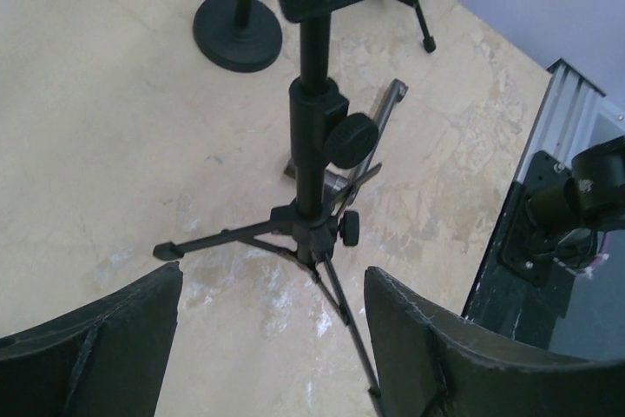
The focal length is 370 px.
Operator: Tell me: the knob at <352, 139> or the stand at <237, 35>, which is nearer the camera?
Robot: knob
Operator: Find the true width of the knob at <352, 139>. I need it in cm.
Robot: 2.1
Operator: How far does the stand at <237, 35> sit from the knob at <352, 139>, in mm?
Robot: 373
